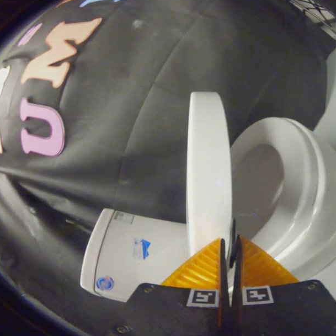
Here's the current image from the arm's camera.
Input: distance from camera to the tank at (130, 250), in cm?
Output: It's roughly 42.2 centimeters from the lens.
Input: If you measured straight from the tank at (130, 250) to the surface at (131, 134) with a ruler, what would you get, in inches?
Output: About 18.0 inches apart.
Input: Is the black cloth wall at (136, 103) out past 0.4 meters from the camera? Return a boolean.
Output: true
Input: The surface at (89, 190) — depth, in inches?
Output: Its depth is about 33.2 inches.
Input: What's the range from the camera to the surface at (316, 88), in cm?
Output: Looks like 47.7 centimeters.
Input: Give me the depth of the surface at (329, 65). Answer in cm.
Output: I'd estimate 46.1 centimeters.
